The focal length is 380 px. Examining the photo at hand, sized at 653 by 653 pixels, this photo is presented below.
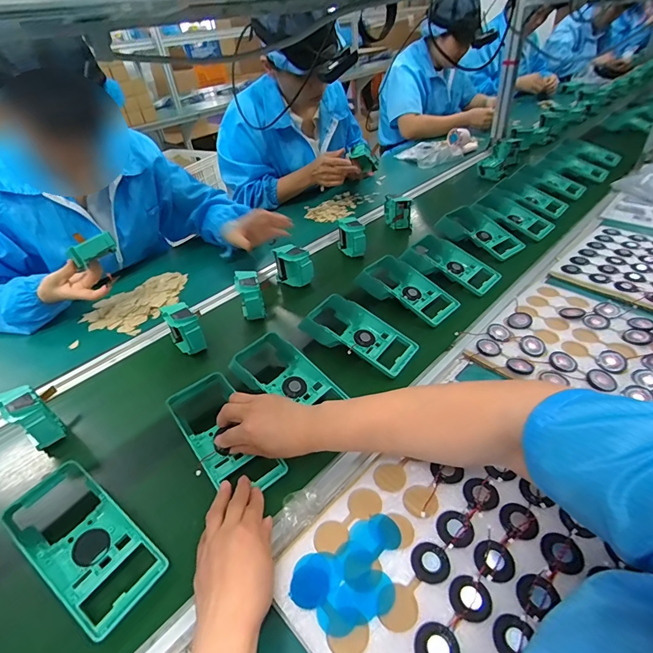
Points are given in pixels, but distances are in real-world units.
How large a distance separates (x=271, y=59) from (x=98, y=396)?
861mm

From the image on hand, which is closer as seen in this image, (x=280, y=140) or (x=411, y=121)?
(x=280, y=140)

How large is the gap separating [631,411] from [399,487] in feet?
0.742

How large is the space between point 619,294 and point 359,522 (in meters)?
0.610

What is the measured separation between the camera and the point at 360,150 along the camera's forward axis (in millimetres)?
1076

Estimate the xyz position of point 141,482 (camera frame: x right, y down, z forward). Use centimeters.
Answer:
(-23.6, 19.9, 48.3)

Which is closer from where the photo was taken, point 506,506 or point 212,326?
point 506,506

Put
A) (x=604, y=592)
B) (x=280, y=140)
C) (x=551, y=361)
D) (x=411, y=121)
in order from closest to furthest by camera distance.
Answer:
1. (x=604, y=592)
2. (x=551, y=361)
3. (x=280, y=140)
4. (x=411, y=121)

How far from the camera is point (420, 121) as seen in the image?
1498 millimetres

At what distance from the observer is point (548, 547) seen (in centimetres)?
34.8

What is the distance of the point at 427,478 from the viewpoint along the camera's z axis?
0.409m

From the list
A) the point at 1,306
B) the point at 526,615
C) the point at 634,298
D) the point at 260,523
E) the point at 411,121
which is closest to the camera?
the point at 526,615

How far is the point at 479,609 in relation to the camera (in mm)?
317

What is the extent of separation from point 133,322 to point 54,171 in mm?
330

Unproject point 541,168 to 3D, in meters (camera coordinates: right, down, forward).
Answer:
(0.616, -0.451, 1.083)

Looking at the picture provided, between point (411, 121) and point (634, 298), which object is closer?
point (634, 298)

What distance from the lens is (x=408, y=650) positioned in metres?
0.298

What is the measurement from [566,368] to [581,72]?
2220 millimetres

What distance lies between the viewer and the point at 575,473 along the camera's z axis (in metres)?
0.274

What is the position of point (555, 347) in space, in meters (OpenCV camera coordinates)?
(0.341, 0.031, 0.563)

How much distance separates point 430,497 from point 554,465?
143mm

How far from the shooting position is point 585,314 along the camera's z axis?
61.4 cm

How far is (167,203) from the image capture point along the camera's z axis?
0.939 metres
